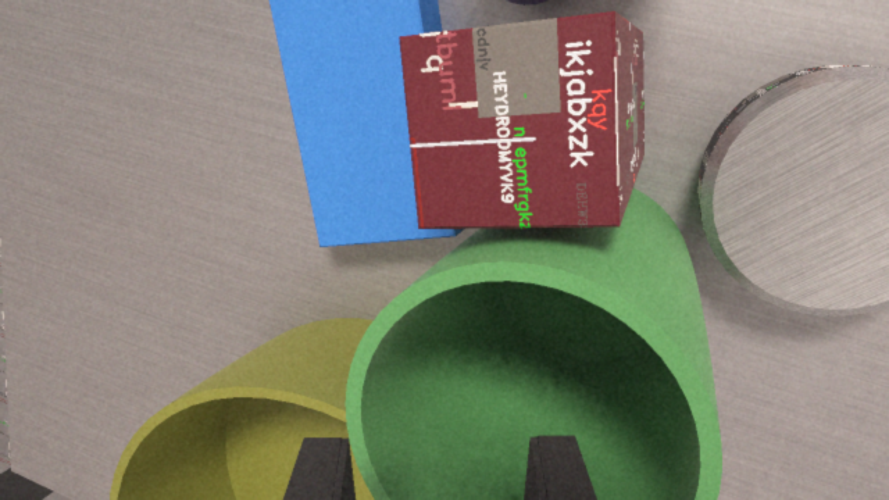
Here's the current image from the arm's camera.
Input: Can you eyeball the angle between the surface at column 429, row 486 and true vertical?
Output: 0°
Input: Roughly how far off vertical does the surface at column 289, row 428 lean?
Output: 90°
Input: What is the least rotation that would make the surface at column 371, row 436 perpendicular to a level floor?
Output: 1°
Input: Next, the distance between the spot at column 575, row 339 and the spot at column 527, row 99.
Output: 16.5 centimeters
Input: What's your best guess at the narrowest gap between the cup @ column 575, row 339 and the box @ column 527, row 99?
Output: 0.5 centimeters
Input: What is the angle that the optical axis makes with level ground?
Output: 65°
